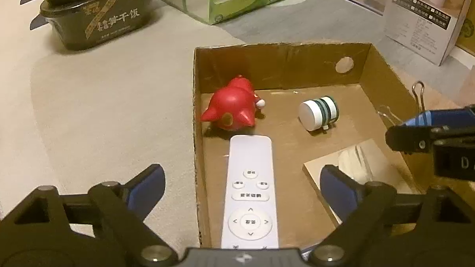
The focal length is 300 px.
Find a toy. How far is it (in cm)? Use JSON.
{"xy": [232, 106], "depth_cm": 27.3}
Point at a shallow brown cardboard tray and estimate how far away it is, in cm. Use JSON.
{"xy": [287, 74], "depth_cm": 34.0}
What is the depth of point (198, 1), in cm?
46.1
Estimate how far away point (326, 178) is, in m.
0.133
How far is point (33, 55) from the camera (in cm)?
40.9
